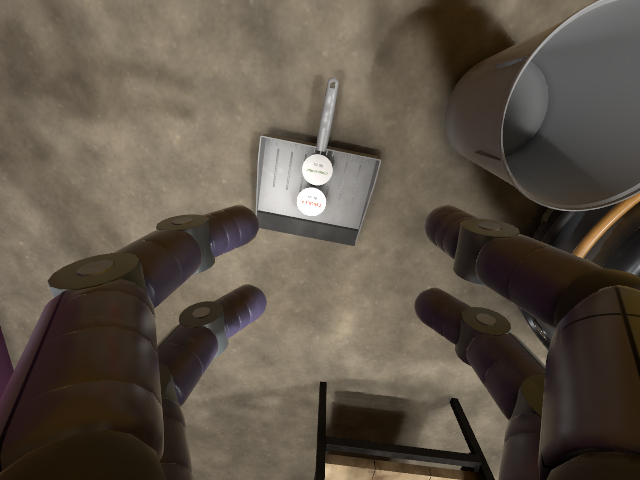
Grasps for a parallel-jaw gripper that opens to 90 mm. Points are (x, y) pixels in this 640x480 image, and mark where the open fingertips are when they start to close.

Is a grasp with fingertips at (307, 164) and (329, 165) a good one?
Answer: No

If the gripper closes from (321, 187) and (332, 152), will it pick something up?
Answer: No

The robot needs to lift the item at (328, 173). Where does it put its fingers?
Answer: [[299, 162], [336, 172]]

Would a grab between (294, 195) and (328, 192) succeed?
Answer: Yes

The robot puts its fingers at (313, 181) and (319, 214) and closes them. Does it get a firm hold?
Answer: No

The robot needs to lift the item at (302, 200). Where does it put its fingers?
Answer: [[294, 193], [330, 202]]

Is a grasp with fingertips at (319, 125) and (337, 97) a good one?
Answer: No

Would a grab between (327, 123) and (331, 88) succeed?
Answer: No

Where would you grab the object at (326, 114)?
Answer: [[316, 113], [338, 118]]

